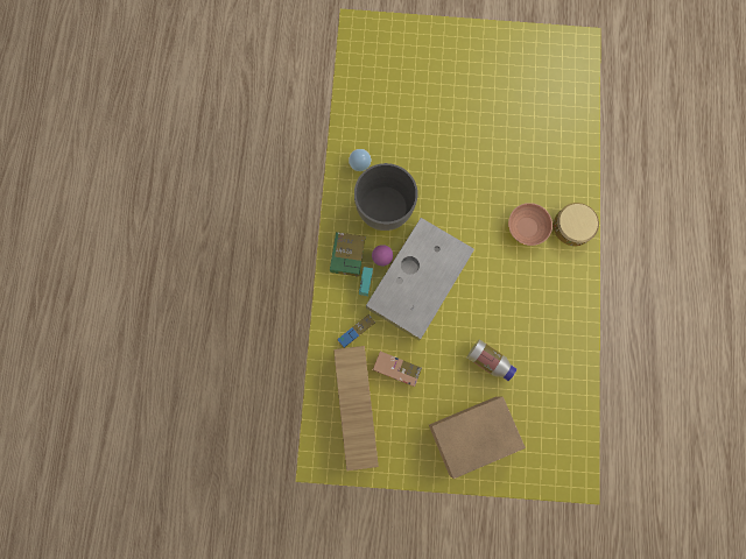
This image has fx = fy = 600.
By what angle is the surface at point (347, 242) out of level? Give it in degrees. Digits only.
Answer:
0
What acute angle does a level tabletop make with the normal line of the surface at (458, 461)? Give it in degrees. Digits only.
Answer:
90
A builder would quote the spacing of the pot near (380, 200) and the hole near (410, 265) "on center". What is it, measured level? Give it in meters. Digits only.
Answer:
0.139
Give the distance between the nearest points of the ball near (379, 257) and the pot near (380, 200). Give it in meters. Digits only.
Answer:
0.029
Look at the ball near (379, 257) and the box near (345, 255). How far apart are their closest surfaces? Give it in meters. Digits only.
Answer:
0.019
